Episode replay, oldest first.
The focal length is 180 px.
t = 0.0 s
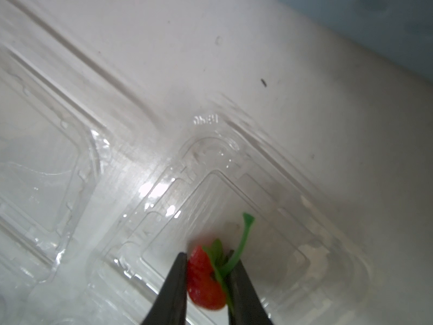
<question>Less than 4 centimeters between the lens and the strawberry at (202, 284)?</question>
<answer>No</answer>
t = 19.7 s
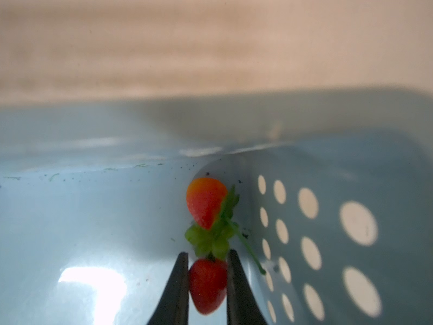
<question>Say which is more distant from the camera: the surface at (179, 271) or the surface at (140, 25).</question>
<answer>surface at (140, 25)</answer>
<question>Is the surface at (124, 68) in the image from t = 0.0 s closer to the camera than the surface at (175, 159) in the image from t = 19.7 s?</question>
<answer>Yes</answer>
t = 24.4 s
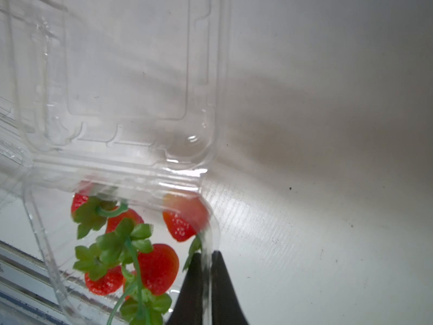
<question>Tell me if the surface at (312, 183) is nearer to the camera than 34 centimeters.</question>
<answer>Yes</answer>
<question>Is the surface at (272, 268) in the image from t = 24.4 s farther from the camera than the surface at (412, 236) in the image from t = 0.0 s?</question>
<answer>Yes</answer>
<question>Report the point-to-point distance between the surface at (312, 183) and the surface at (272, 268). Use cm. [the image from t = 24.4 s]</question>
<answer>8.5</answer>
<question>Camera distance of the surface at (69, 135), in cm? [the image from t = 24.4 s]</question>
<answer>15.9</answer>
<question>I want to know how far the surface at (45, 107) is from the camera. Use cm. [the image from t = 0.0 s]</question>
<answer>8.6</answer>
